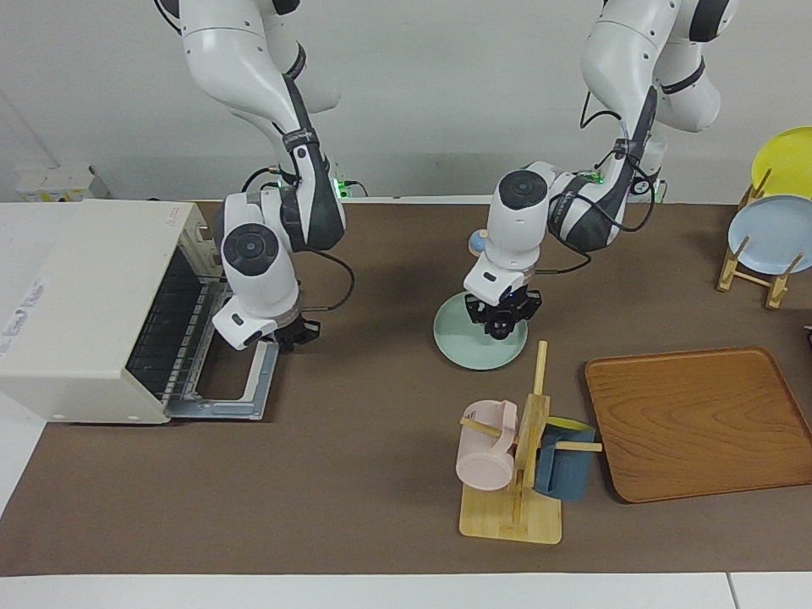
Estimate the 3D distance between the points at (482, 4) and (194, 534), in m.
1.450
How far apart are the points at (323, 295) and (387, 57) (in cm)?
89.6
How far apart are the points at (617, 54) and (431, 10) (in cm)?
93.4
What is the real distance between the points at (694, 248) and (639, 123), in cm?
51.2
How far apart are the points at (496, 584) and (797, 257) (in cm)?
86.3
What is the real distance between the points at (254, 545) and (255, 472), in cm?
11.5
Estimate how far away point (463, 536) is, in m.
0.812
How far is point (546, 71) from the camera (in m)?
1.635
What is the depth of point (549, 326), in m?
1.045
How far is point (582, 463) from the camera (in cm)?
68.9
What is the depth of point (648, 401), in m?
0.946
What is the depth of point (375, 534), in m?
0.815
